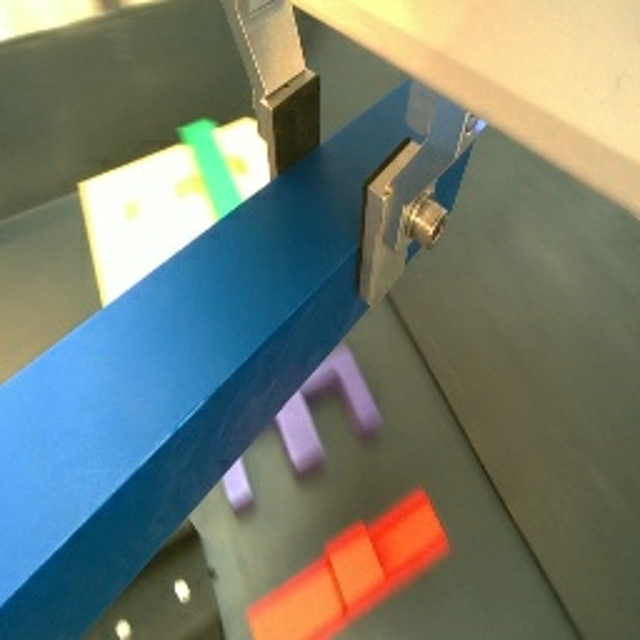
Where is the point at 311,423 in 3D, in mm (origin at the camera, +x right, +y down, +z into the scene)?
(-2, 76, 381)

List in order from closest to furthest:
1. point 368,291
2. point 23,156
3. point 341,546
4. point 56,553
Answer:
point 56,553 → point 368,291 → point 341,546 → point 23,156

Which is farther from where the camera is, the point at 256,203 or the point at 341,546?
the point at 341,546

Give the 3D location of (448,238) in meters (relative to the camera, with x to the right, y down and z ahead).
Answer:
(0.150, -0.067, 0.429)

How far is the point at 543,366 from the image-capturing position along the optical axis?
1.178 ft

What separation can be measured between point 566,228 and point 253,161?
1.164 ft

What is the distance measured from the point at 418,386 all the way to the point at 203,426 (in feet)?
1.224

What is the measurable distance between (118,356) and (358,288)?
7.5 cm

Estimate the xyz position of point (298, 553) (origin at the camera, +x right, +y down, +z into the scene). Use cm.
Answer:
(-1.3, 16.2, 35.8)

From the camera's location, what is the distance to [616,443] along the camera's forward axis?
320mm

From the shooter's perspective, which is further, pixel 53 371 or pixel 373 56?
pixel 373 56

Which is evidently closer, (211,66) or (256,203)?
(256,203)

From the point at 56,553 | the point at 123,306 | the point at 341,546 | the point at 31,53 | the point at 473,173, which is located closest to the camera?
the point at 56,553

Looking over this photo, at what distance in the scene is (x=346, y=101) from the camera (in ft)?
1.776

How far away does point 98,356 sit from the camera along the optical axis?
0.093 meters

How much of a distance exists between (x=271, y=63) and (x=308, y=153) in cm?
2.7

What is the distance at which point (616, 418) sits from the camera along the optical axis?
0.321 metres

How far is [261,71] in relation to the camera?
4.86 inches

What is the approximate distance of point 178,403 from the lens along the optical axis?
0.287 ft

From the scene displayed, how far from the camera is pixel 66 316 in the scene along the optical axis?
461 millimetres

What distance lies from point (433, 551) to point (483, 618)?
92 millimetres

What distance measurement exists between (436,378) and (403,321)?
0.221 feet

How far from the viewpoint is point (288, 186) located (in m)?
0.132
